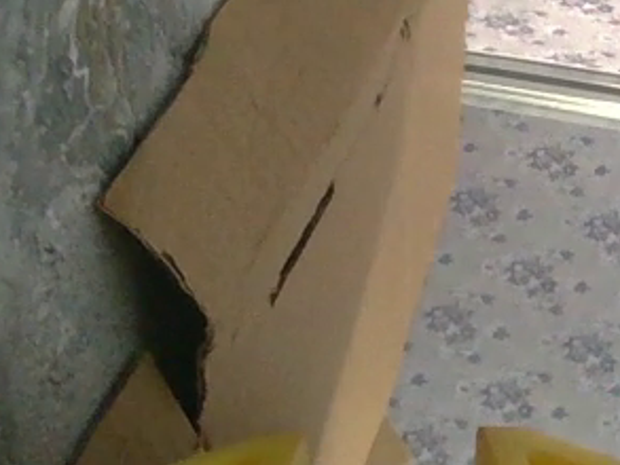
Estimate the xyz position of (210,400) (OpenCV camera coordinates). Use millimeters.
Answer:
(-30, 51, 262)

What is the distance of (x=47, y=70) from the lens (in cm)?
16.7

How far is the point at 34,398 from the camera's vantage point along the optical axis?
19.0 cm

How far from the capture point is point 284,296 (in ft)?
1.002

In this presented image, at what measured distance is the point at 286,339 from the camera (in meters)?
0.313

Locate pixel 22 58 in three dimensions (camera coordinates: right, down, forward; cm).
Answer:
(-5.4, -3.3, 15.8)

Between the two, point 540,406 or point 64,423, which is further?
point 540,406

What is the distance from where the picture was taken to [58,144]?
17.6cm

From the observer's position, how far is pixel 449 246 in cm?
80.1

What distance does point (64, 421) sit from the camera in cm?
20.4

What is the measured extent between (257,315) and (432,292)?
0.533 metres

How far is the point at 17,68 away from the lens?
15.8 cm

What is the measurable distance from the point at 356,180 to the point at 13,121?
0.206 metres

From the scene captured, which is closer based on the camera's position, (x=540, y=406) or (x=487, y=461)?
(x=487, y=461)

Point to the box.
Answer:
(303, 140)

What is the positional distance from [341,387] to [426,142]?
16.8 centimetres

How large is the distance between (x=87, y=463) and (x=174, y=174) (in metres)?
0.075

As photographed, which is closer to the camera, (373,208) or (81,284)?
(81,284)
